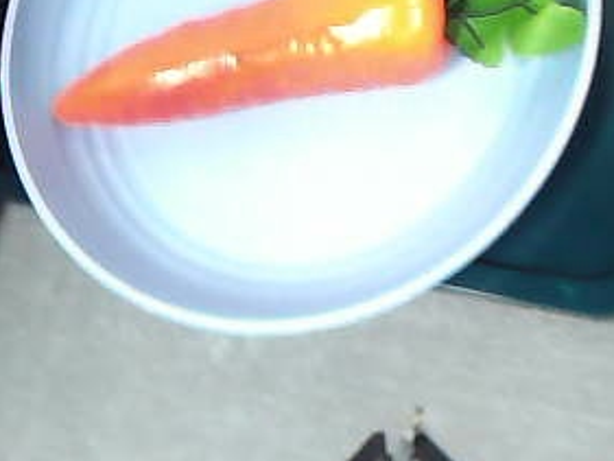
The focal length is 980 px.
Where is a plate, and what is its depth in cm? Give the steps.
Pixel: (304, 215)
Endpoints: (3, 39), (595, 39)
Span in the image = 595 - 3 = 592 px
Real span ≈ 19.4 cm
Distance from the camera = focal length × real span / span in the image = 980 × 19.4 / 592 = 32.1 cm
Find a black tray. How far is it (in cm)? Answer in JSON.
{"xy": [591, 247], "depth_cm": 30.4}
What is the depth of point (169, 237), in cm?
33.2
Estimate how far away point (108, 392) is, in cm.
34.1
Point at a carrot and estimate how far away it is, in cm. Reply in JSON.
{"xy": [359, 25], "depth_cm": 29.0}
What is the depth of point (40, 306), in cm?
35.3
